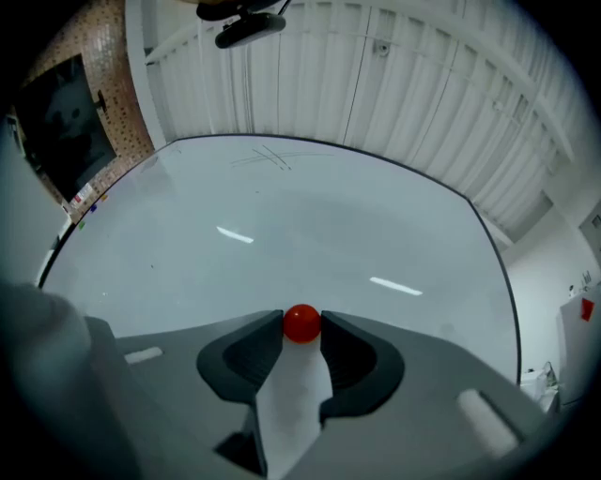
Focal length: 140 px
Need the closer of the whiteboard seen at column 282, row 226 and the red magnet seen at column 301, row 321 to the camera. the red magnet
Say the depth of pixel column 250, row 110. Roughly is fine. ~116 cm
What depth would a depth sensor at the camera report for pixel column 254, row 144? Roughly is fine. ~33 cm
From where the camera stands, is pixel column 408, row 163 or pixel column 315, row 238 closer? pixel column 315, row 238
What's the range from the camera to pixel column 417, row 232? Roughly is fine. ~17 cm
